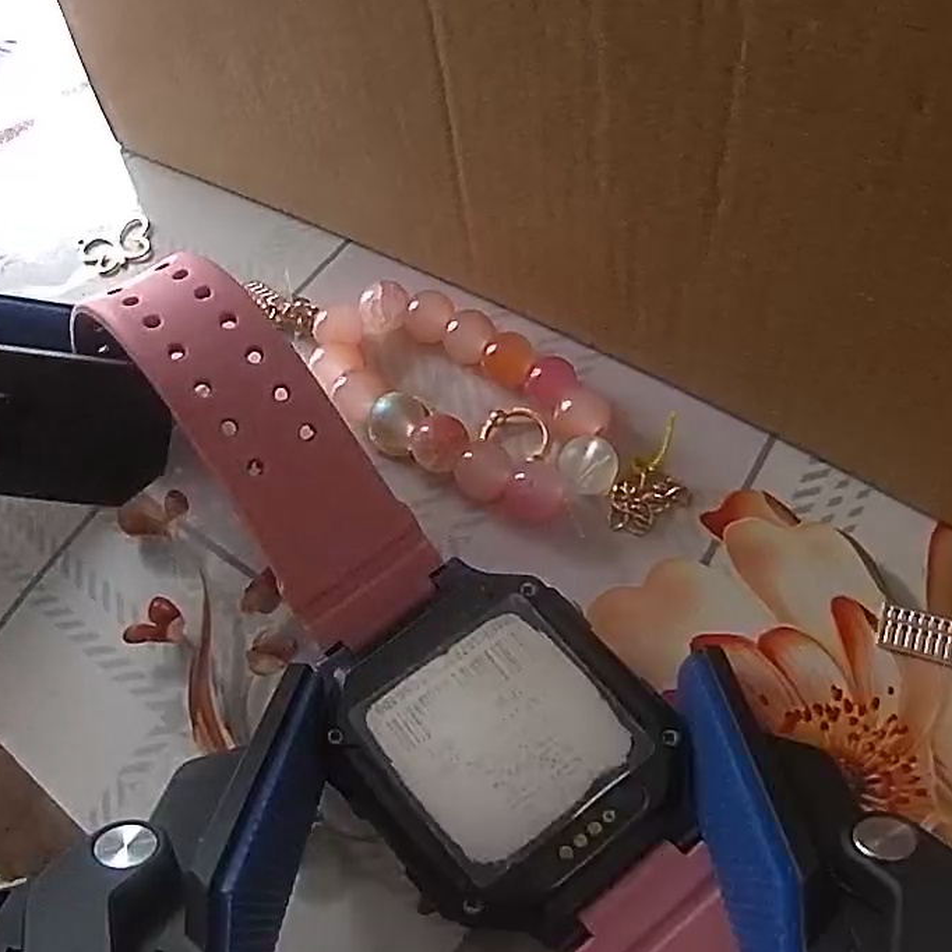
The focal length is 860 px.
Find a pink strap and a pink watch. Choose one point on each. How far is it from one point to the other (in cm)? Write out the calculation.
Pink strap: pixel (348, 553), depth ≈ 12.6 cm
Pink watch: pixel (510, 755), depth ≈ 11.0 cm
Difference in the image plane ≈ 3.5 cm
Depth difference = 12.6 − 11.0 = 1.6 cm
Total distance = √(difference in the image plane² + depth difference²) = √(3.5² + 1.6²) = 3.8 cm
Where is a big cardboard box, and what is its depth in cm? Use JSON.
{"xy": [928, 87], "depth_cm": 7.6}
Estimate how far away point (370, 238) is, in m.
0.170
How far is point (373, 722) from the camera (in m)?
0.113
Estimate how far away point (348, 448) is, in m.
0.129
